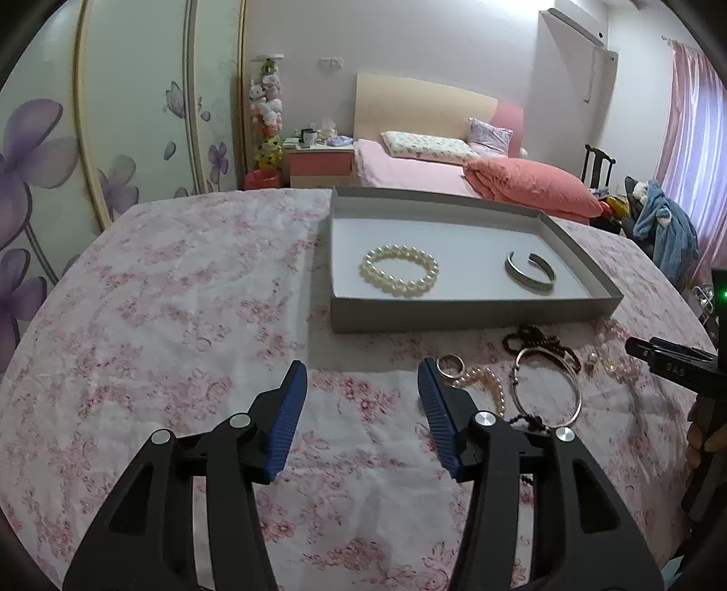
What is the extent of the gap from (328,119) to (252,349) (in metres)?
2.168

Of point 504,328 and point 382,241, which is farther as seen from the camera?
point 382,241

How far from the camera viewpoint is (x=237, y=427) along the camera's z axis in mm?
69

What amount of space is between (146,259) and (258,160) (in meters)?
1.945

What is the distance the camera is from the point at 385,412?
0.527ft

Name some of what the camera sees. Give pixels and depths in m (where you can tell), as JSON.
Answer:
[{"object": "grey shallow box", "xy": [455, 314], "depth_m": 0.200}, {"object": "small pearl strand", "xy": [489, 387]}, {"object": "white pearl bracelet", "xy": [400, 271]}, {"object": "silver ring", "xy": [451, 365]}, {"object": "pink floral cloth", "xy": [182, 318], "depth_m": 0.199}, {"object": "bed", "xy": [455, 168], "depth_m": 1.640}]

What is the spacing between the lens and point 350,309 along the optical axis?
18.8cm

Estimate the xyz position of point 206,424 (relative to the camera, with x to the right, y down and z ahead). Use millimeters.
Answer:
(-95, 78, 139)

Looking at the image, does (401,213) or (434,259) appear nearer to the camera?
(434,259)

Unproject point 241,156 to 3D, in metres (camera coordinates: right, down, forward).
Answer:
(-0.946, -1.081, 1.844)

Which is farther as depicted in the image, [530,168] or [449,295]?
[530,168]

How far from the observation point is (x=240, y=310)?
0.696 feet

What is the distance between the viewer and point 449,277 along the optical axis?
0.265 m

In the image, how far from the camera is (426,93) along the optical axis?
5.646 ft

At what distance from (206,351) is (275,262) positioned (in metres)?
0.114

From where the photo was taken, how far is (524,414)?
6.26 inches

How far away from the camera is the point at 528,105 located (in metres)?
1.782

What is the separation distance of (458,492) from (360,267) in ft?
0.668
